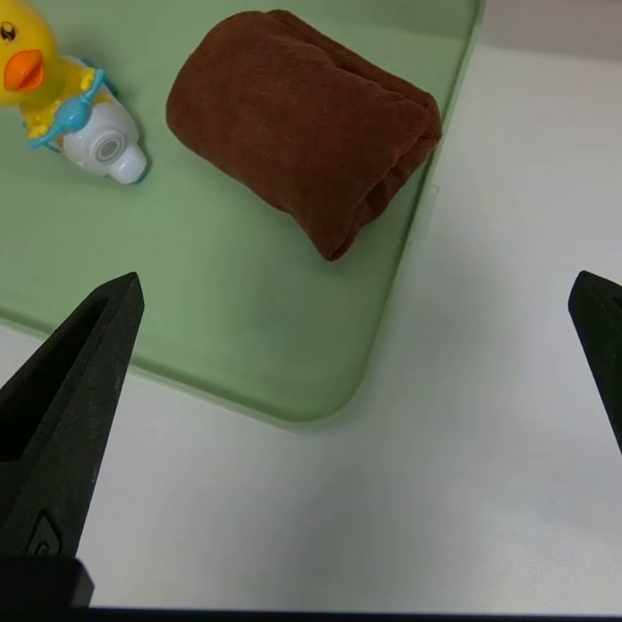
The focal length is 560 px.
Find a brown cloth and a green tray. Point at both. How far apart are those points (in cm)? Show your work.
Brown cloth: at (314, 126), depth ≈ 24.4 cm
Green tray: at (3, 236), depth ≈ 34.8 cm
Offset in the image plane ≈ 19.5 cm
Depth offset = 34.8 − 24.4 = 10.4 cm
Total distance = √(offset in the image plane² + depth offset²) = √(19.5² + 10.4²) = 22.1 cm
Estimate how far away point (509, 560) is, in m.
0.25
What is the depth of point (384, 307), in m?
0.28
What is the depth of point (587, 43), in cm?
28.8
